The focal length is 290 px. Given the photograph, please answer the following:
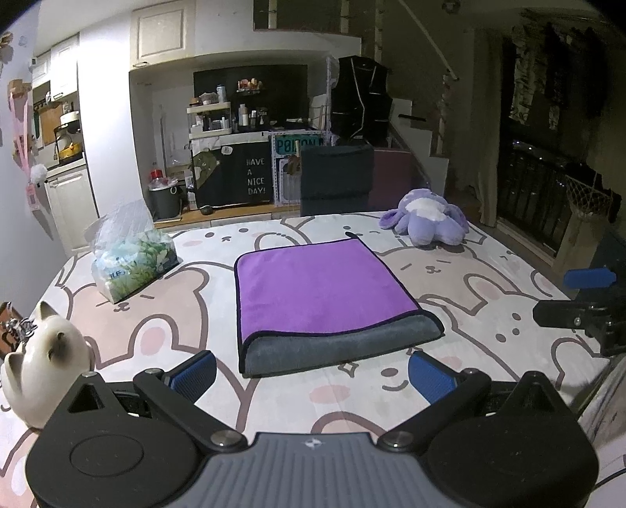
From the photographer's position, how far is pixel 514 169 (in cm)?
236.5

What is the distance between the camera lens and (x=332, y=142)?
2010mm

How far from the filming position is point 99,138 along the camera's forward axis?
1.522 m

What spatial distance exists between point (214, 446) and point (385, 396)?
316mm

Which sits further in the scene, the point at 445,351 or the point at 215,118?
the point at 215,118

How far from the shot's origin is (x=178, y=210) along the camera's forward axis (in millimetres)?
2155

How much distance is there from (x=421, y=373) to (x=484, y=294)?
1.569 ft

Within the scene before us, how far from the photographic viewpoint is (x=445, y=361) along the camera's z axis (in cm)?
37.8

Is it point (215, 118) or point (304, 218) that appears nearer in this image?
point (304, 218)

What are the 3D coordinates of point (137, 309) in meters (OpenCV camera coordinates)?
(-0.314, 0.044, 0.460)

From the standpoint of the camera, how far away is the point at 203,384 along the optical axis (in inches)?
4.96

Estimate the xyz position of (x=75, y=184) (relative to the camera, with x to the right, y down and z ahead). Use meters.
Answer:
(-1.868, -0.798, 1.640)

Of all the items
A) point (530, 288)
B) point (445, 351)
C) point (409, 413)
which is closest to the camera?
point (409, 413)

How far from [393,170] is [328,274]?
5.855 feet

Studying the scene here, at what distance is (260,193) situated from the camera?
7.284ft

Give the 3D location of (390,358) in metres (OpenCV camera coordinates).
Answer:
(0.109, 0.101, 0.388)

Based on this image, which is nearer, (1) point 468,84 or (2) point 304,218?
(2) point 304,218

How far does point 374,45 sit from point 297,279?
7.167ft

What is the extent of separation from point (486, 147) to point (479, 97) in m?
0.563

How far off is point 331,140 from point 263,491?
7.414ft

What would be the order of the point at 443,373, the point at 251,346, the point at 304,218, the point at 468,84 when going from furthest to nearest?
the point at 468,84 > the point at 304,218 > the point at 251,346 > the point at 443,373

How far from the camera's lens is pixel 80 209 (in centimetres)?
177.3

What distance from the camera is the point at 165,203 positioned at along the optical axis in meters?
2.035
